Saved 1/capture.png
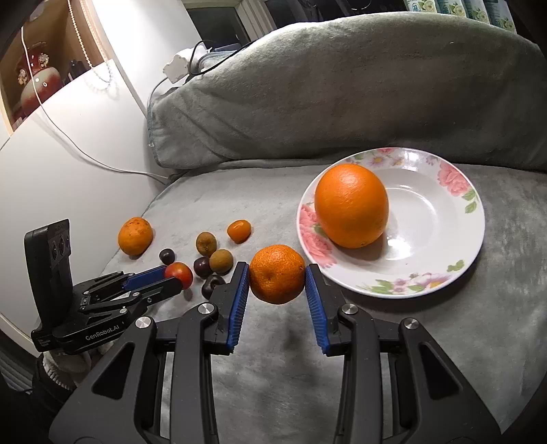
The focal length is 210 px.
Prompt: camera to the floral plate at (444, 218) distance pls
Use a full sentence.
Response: From the viewpoint of this photo, the floral plate at (444, 218) is 14.6 cm away.

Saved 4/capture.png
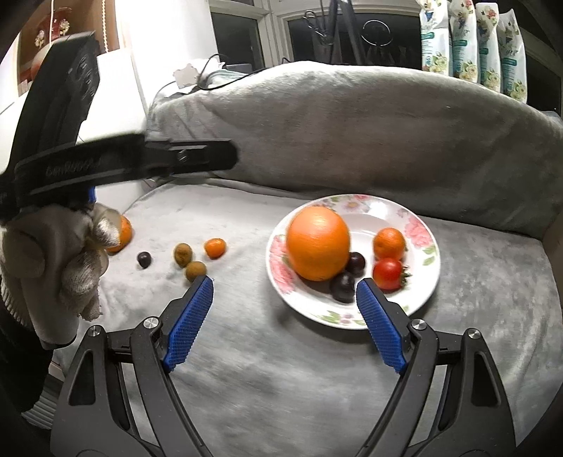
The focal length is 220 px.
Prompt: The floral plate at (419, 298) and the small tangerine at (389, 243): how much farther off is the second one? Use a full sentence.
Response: From the viewpoint, the small tangerine at (389, 243) is farther than the floral plate at (419, 298) by approximately 4.8 cm.

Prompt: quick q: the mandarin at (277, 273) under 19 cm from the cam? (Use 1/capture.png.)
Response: Yes

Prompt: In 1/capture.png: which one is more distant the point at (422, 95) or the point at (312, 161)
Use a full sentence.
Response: Depth comparison of the point at (422, 95) and the point at (312, 161): the farther is the point at (312, 161).

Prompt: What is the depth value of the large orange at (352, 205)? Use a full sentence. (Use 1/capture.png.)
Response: The camera's distance to the large orange at (352, 205) comes out to 14.3 cm.

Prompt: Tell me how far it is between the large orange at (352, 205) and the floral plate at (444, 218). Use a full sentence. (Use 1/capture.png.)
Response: The actual distance between the large orange at (352, 205) and the floral plate at (444, 218) is close to 10.0 cm.

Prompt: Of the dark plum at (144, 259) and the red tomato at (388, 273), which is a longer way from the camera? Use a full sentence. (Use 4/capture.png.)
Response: Of the dark plum at (144, 259) and the red tomato at (388, 273), the camera is farther from the dark plum.

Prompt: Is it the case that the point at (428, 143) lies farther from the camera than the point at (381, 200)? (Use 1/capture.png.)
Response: Yes

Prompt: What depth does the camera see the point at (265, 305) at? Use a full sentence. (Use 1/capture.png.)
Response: Relative to the camera, the point at (265, 305) sits at a depth of 17.4 cm.

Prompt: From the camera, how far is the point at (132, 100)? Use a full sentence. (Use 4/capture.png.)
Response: The point at (132, 100) has a depth from the camera of 36.2 cm.

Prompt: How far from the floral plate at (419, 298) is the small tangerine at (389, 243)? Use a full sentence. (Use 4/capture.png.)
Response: The 3D distance between the small tangerine at (389, 243) and the floral plate at (419, 298) comes to 6.5 cm.

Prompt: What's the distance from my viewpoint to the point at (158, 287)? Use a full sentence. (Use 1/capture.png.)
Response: From where the picture was taken, the point at (158, 287) is about 16.6 cm away.

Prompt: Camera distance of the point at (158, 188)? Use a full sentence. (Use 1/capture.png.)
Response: The camera sees the point at (158, 188) at a depth of 47.1 cm.

